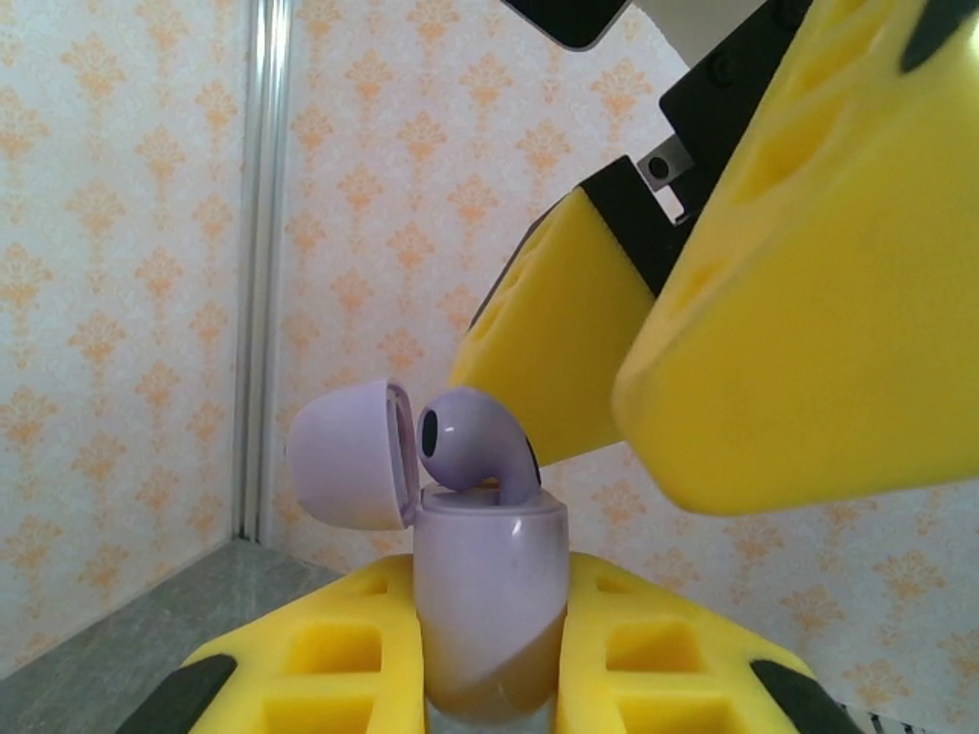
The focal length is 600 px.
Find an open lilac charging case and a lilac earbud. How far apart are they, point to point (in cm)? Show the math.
Open lilac charging case: at (487, 589), depth ≈ 6.8 cm
Lilac earbud: at (467, 444), depth ≈ 7.7 cm
Offset in the image plane ≈ 1.5 cm
Depth offset = 7.7 − 6.8 = 0.9 cm
Distance = √(offset in the image plane² + depth offset²) = √(1.5² + 0.9²) = 1.7 cm
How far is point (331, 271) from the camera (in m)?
0.733
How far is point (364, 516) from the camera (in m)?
0.074
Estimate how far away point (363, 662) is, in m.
0.069
